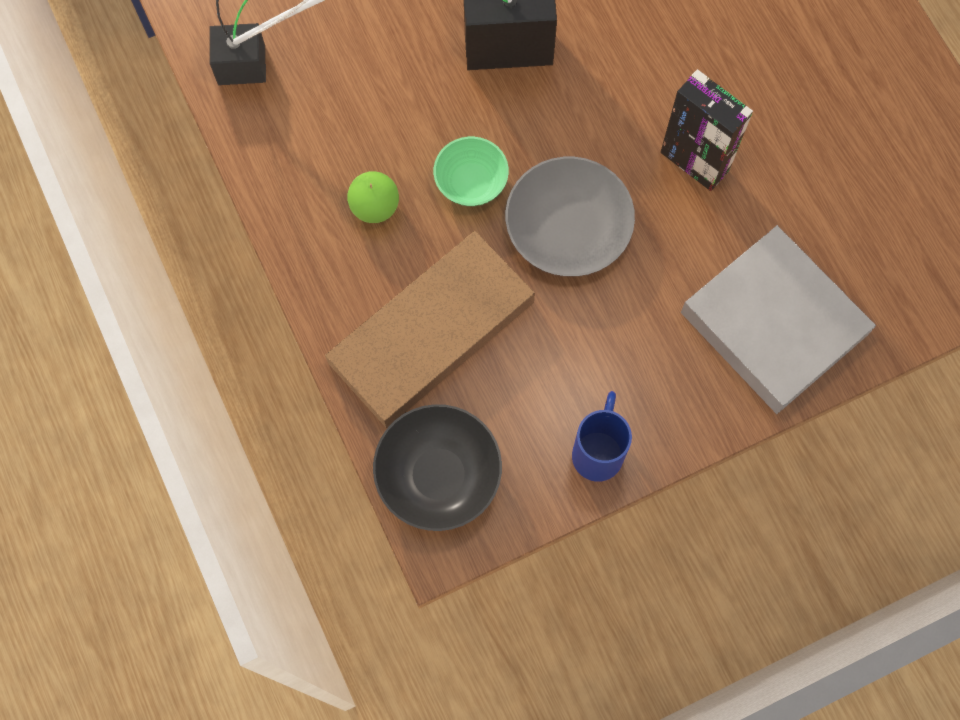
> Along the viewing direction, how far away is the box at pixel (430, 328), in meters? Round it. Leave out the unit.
1.8
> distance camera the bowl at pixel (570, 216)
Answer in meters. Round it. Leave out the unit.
1.8
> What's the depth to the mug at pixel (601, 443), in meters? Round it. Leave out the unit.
1.7
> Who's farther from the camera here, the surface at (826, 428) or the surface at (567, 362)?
surface at (826, 428)
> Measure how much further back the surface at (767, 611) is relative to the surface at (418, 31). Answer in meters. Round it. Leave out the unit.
0.6
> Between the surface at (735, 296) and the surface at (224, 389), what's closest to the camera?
surface at (735, 296)
